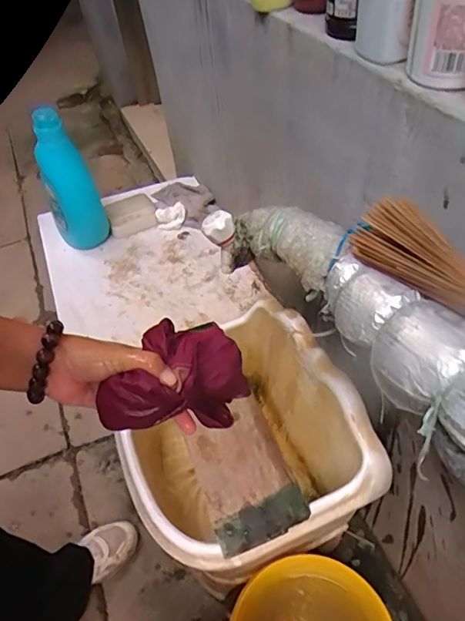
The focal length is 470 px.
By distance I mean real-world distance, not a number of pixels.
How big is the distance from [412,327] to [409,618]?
0.783m

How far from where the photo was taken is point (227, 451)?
28.09 inches

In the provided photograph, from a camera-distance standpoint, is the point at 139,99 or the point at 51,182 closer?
the point at 51,182

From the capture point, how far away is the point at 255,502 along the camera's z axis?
66.2cm

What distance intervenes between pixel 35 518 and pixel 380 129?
1.118 metres

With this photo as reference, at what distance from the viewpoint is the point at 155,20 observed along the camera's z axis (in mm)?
1113

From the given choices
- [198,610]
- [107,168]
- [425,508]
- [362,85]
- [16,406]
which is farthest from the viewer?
[107,168]

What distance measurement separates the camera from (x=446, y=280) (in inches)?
16.09

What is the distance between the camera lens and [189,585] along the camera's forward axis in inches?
39.23

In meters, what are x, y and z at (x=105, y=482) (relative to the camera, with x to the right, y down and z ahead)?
(-0.312, 0.423, 1.154)

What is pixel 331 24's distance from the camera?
0.528 m

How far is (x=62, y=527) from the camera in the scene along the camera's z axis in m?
1.082

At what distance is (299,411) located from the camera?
0.846 metres

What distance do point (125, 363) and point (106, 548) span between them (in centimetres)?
76.3

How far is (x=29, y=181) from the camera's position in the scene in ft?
7.276

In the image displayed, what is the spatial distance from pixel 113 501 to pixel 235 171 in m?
0.812

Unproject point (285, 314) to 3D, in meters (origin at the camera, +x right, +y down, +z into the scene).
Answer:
(0.092, 0.007, 0.822)

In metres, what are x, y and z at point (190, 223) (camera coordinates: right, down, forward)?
(-0.106, -0.222, 1.189)

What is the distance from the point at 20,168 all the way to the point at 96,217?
4.801 feet

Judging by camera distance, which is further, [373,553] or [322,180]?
[373,553]

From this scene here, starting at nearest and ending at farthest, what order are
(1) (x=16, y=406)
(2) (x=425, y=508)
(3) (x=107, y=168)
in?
(2) (x=425, y=508), (1) (x=16, y=406), (3) (x=107, y=168)

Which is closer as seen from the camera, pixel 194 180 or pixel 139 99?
pixel 194 180

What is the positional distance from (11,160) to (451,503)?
2.426 metres
